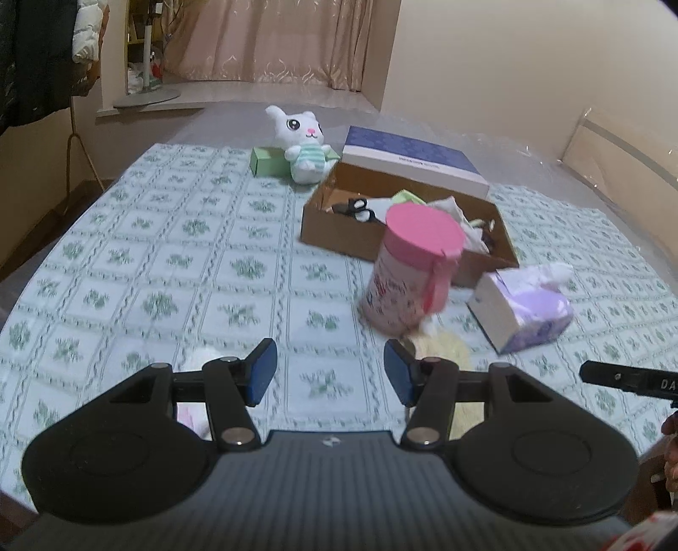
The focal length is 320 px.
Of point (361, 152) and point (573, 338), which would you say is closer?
point (573, 338)

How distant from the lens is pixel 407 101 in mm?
1341

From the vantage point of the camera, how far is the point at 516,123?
1391mm

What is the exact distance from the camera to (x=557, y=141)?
4.726 feet

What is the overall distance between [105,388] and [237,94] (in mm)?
1647

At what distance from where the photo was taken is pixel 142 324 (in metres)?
0.320

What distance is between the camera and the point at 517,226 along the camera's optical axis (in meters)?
0.657

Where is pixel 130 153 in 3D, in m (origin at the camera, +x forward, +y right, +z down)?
(1.354, -1.060, -0.609)

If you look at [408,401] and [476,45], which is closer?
[408,401]

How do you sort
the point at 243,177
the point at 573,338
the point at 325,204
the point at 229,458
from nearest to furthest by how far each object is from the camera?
the point at 229,458 < the point at 573,338 < the point at 325,204 < the point at 243,177

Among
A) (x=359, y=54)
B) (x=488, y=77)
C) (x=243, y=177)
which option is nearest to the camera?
(x=243, y=177)

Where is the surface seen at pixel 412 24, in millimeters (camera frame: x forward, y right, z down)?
(1089, 375, -1111)

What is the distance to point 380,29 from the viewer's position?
4.417ft

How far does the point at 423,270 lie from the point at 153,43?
89.05 inches

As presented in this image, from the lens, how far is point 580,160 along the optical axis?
1355 millimetres

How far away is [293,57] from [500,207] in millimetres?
1781

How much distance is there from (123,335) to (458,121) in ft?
5.400

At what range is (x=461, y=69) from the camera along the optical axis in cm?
122.4

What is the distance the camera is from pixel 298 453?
0.182 feet

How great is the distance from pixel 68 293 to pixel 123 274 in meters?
0.090

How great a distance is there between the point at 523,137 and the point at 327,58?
4.420 feet

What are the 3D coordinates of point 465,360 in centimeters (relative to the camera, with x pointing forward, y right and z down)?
(35.1, 16.5, 11.3)

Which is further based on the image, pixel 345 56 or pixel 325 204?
pixel 345 56
